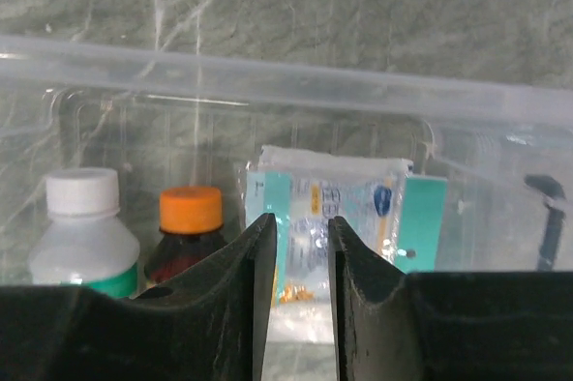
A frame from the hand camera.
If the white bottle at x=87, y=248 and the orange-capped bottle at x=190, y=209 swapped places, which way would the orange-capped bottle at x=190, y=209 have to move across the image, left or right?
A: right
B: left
B: left
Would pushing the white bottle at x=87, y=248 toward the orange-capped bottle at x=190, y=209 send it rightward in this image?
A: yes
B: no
A: yes
